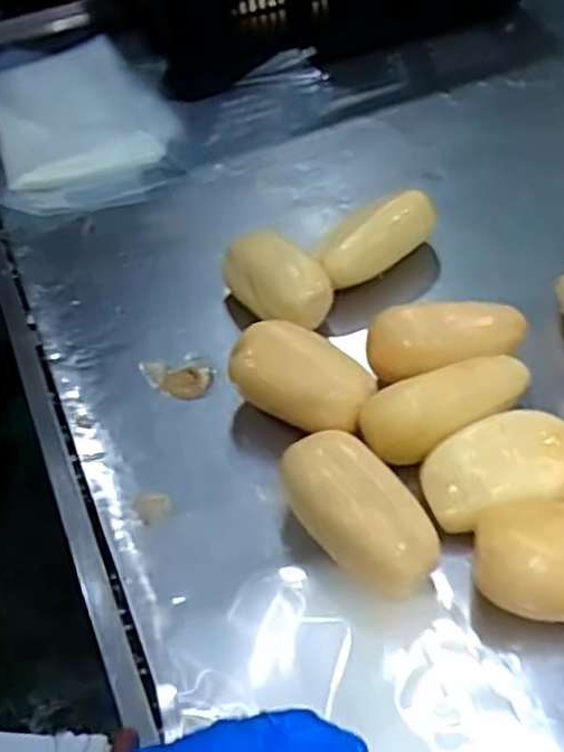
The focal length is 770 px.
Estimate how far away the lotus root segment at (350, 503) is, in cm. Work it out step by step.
Edge pixels: (297, 441), (423, 583)
Actual span ≈ 15.1 cm
Apparent span = √((423 − 297)² + (583 − 441)²) = 190 px
Depth = focal length × actual span ÷ apparent span = 770 × 15.1 ÷ 190 = 61.2 cm
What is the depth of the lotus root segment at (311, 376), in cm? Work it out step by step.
Edge pixels: (234, 344), (360, 408)
Actual span ≈ 13.1 cm
Apparent span = √((360 − 234)² + (408 − 344)²) = 141 px
Depth = focal length × actual span ÷ apparent span = 770 × 13.1 ÷ 141 = 71.5 cm
